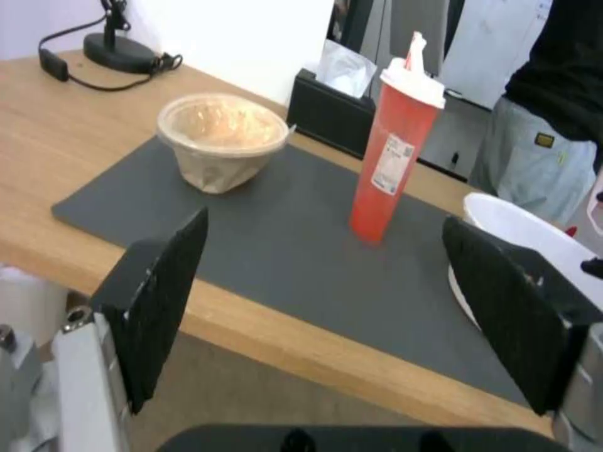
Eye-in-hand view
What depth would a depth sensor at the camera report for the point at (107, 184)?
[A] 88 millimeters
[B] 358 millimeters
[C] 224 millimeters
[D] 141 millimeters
[B]
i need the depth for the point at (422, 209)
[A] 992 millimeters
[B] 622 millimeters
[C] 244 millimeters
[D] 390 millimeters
[B]
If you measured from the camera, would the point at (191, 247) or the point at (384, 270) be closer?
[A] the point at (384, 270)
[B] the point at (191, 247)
[B]
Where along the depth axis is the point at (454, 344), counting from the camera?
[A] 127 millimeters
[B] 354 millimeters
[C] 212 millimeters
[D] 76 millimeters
[B]
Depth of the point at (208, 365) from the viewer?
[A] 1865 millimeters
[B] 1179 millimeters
[B]
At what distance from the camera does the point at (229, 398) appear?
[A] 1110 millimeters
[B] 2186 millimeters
[A]
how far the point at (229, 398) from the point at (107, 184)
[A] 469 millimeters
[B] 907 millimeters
[B]
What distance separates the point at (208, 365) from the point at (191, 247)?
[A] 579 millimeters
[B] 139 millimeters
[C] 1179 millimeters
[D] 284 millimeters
[C]
